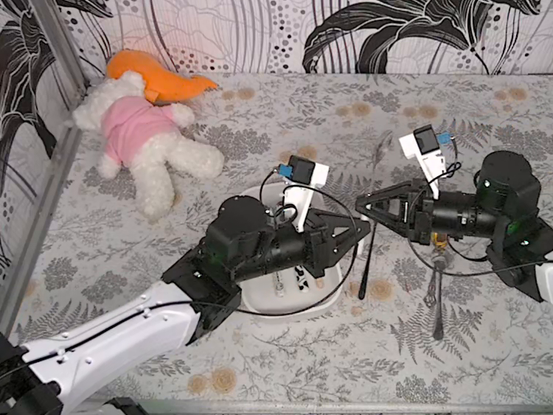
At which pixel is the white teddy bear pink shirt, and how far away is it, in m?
(143, 135), 1.030 m
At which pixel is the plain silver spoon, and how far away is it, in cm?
(440, 260), 94.9 cm
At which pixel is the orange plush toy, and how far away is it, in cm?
(163, 86), 116.0 cm
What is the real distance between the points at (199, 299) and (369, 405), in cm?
37.9
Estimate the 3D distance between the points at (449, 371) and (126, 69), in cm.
84.3
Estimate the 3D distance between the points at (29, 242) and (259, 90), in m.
0.557
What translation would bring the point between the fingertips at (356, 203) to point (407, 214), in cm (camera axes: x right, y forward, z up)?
6.3, -3.9, -0.9
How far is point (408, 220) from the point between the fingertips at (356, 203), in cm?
7.8
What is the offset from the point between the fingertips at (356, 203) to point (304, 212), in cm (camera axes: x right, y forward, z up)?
-7.1, -5.7, -0.5
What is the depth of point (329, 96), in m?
1.216
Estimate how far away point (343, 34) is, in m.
1.193
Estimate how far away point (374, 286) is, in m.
0.928
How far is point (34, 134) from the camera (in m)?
1.092
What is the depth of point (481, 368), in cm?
83.6
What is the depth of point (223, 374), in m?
0.840
